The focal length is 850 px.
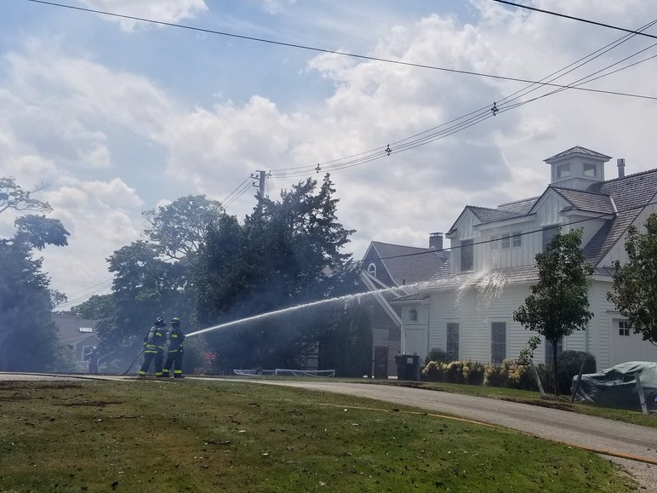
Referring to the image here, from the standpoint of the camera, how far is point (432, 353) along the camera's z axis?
33686mm

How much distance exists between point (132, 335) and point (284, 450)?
173 feet

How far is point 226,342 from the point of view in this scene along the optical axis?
3831cm

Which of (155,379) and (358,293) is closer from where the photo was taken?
(155,379)

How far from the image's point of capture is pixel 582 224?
2876 cm

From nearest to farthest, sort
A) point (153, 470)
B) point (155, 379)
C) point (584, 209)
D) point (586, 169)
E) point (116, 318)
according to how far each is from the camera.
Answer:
point (153, 470)
point (155, 379)
point (584, 209)
point (586, 169)
point (116, 318)

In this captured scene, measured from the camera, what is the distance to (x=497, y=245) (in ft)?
106

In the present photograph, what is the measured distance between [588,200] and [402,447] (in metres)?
21.8

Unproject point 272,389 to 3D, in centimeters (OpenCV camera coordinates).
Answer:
(-114, 295, 1754)

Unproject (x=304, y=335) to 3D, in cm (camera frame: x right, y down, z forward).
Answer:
(-108, 403, 3822)

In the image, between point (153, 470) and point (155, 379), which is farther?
point (155, 379)

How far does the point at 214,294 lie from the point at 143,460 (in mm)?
29917

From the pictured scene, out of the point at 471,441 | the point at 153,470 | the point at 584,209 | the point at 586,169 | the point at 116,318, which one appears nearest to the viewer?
the point at 153,470

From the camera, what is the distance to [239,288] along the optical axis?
3824 centimetres

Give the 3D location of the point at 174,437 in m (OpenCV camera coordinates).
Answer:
(-1.74, 2.17, 9.71)

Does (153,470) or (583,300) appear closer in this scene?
(153,470)

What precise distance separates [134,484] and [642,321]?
14.1m

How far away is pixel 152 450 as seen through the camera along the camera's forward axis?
8952 millimetres

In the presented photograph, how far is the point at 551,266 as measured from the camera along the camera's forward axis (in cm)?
2049

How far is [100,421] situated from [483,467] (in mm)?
4649

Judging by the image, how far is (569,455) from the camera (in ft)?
34.2

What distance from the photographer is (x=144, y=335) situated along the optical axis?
59181 millimetres

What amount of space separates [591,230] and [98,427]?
74.0 feet
